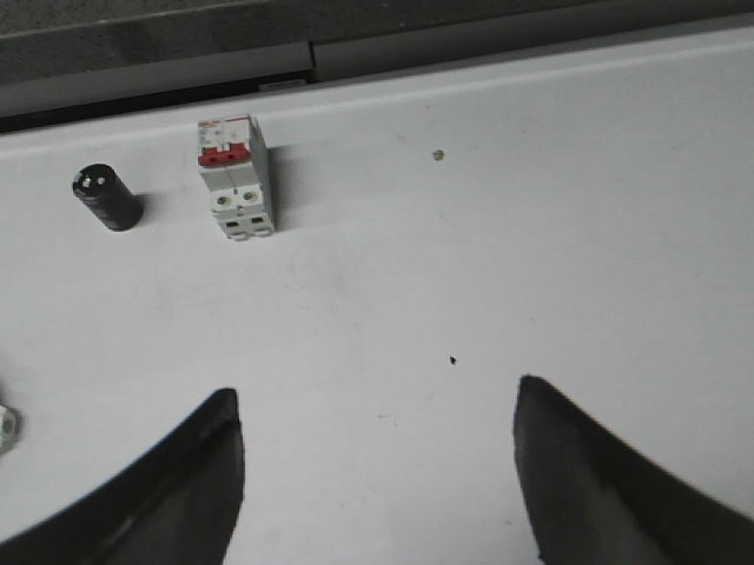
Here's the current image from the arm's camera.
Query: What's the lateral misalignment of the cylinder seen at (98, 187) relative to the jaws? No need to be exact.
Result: left 19 cm
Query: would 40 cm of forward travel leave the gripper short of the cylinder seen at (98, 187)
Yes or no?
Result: no
